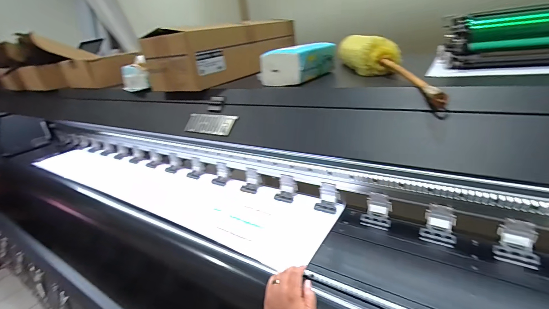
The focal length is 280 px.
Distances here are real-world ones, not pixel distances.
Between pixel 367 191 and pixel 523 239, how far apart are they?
0.32 meters

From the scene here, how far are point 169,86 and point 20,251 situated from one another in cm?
100.2

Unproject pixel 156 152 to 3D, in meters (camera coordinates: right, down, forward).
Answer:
(-0.530, -0.007, 1.266)

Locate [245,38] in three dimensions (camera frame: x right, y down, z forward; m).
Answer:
(-0.085, -0.336, 0.818)

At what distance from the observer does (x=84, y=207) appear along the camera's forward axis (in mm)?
1098

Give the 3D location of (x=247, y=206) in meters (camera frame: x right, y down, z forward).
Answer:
(-0.083, 0.161, 0.868)

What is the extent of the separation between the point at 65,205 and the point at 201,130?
2.853 ft

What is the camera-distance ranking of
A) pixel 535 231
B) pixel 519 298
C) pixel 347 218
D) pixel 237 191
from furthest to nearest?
1. pixel 237 191
2. pixel 347 218
3. pixel 535 231
4. pixel 519 298

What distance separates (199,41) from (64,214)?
1029 millimetres

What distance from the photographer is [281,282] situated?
564 millimetres

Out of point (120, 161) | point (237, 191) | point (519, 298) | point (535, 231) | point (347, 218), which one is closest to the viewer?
point (519, 298)

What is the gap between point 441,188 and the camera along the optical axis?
2.163ft

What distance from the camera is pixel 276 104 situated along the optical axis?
0.64 m

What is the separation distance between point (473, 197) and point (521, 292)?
0.19 metres

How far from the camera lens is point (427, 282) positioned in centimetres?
55.8

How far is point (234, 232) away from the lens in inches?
29.76

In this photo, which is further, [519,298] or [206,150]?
[206,150]

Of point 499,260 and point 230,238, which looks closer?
point 499,260

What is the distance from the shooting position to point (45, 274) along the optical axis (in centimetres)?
97.9

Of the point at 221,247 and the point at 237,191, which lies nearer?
the point at 221,247

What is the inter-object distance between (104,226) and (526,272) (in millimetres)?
1308

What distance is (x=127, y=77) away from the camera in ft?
2.69

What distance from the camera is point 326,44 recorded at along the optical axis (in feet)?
2.07
